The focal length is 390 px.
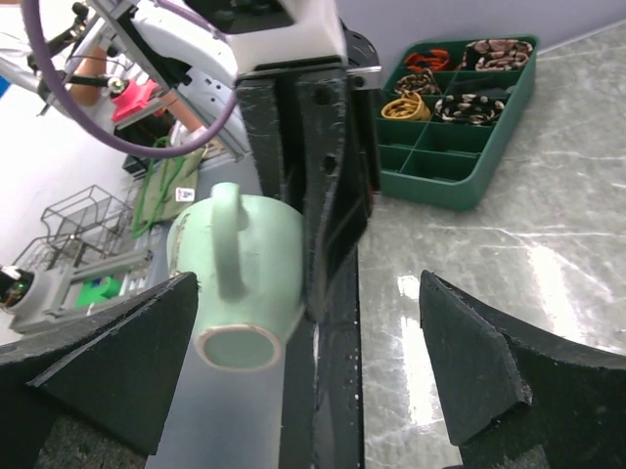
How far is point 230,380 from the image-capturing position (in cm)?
61.6

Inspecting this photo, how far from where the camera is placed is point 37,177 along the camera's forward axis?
212.7 cm

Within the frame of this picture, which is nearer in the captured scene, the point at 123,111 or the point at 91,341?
the point at 91,341

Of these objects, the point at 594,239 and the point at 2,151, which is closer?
the point at 594,239

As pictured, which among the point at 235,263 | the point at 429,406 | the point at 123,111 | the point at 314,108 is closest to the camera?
the point at 235,263

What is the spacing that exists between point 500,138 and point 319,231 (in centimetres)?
47.7

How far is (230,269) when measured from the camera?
0.17 metres

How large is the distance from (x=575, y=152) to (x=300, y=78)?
530 mm

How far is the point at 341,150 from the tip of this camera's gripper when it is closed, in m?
0.07

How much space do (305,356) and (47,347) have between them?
1.728 feet

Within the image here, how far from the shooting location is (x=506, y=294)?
0.49 m

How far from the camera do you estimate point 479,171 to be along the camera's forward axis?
1.737 ft

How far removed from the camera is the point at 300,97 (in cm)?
18.6

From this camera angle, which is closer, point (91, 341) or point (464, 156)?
point (91, 341)

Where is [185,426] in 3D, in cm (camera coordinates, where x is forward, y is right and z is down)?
(60.8, -21.6, 31.0)

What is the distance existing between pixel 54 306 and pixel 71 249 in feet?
4.52

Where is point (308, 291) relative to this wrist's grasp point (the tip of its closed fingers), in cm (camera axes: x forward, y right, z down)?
(4.6, -0.1, 1.2)

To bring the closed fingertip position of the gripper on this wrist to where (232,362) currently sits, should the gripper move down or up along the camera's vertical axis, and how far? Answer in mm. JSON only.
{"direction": "down", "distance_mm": 49}

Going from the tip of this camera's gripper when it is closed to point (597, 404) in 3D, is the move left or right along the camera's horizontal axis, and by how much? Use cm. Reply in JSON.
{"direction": "right", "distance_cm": 4.4}

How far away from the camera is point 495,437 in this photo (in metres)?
0.08

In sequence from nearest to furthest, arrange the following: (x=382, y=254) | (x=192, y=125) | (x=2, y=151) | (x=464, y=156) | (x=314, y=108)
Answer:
(x=314, y=108) → (x=464, y=156) → (x=382, y=254) → (x=192, y=125) → (x=2, y=151)

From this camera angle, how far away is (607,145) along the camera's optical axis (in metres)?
0.54

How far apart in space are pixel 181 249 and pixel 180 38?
320 millimetres

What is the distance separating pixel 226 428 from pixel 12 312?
2.249 ft

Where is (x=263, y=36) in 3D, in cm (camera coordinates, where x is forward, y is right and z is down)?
(19.5, -2.9, -10.0)

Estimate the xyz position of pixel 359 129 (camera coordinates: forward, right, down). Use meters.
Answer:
(0.221, 0.022, -0.059)

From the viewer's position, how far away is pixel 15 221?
2.06 m
